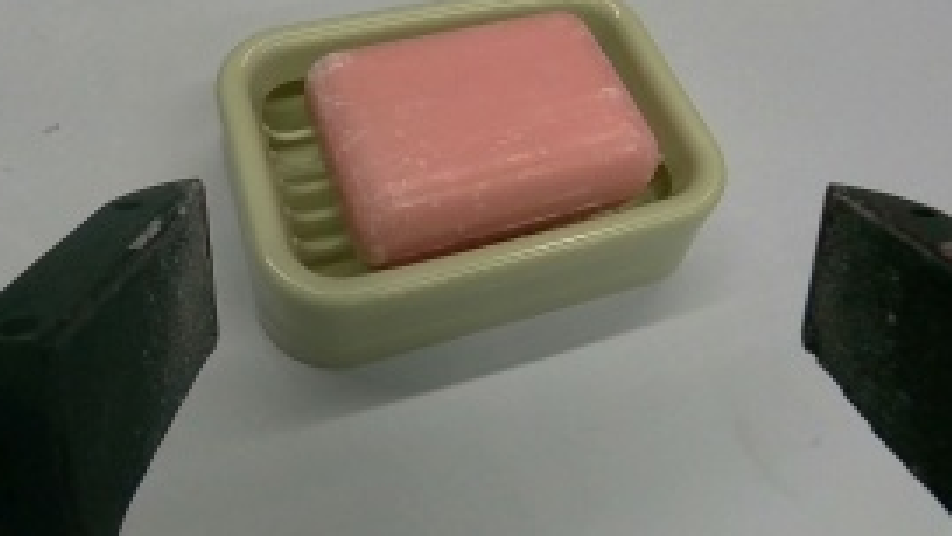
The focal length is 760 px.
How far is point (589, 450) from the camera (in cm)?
18.6
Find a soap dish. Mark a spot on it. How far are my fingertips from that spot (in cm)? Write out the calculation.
Where the fingertips would meet: at (502, 229), depth ≈ 11.4 cm
Soap dish: at (348, 313), depth ≈ 16.8 cm
Ahead = object depth - fingertip depth = 16.8 - 11.4 = 5.4 cm
Right of the fingertips ≈ -2.9 cm
Down from the fingertips ≈ 2.2 cm
Total distance = √(ahead² + right² + down²) = √(5.4² + (-2.9)² + 2.2²) = 6.5 cm
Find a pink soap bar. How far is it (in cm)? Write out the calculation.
Position in the image: (484, 134)
Opposite edges: (333, 168), (624, 91)
Size in pixels = √((624 - 333)² + (168 - 91)²) = 301 px
Actual size ≈ 7.4 cm
Depth = focal length · actual size / size in pixels = 760 · 7.4 / 301 = 18.7 cm
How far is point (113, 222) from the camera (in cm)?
8.7
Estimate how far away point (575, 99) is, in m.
0.19
